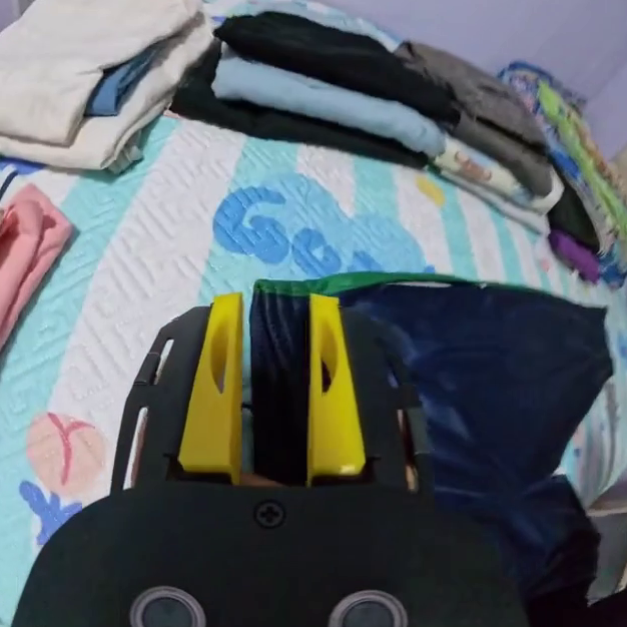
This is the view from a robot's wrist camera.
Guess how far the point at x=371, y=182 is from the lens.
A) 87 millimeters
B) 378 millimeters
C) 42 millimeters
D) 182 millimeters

B

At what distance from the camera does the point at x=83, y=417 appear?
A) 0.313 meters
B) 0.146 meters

B

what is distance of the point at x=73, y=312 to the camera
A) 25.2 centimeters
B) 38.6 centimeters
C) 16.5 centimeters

C

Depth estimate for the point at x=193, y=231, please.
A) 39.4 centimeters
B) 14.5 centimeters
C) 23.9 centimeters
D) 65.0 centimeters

C

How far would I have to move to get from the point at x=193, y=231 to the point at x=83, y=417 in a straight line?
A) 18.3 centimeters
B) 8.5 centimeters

A

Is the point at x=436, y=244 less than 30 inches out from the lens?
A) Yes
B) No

A

